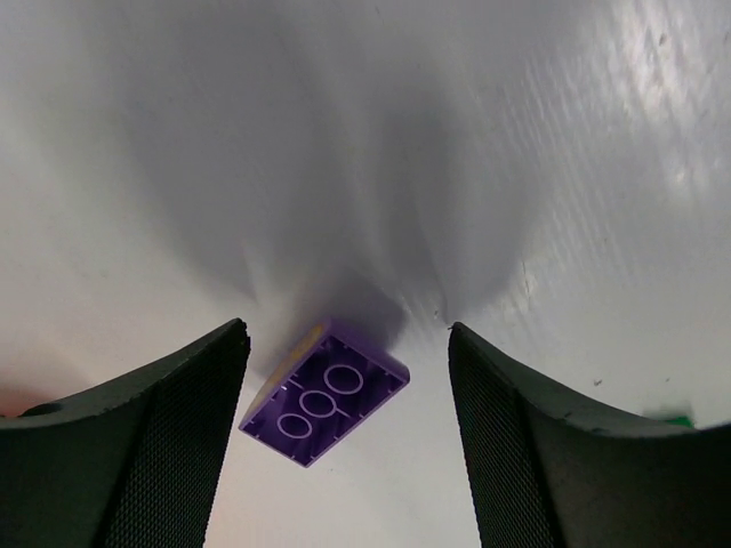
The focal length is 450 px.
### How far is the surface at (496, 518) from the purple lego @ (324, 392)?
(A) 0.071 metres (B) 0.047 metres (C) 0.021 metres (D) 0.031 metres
(A) 0.071 metres

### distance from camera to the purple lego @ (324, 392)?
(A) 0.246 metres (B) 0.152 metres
(B) 0.152 metres

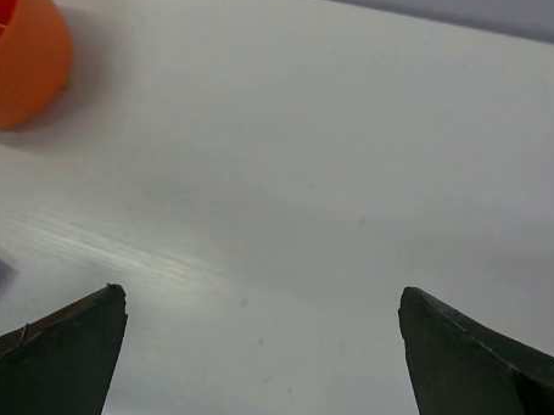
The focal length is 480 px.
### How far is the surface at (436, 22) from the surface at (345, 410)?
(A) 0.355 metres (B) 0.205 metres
(A) 0.355 metres

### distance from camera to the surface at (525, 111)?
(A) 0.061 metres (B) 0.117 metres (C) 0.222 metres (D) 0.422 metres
(D) 0.422 metres

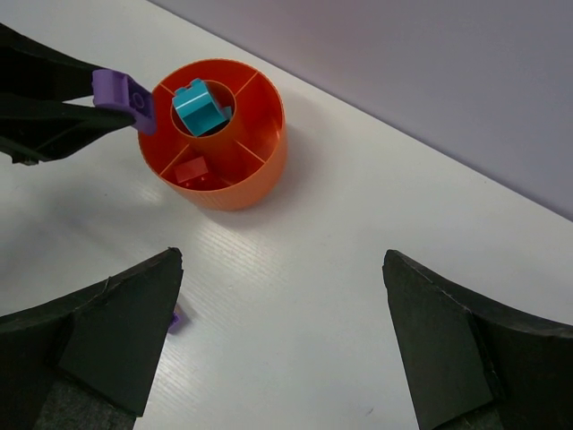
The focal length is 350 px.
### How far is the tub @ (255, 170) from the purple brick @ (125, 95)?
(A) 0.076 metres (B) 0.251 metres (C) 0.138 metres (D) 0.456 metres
(C) 0.138 metres

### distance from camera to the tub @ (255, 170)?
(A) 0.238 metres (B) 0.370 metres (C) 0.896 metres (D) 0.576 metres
(B) 0.370 metres

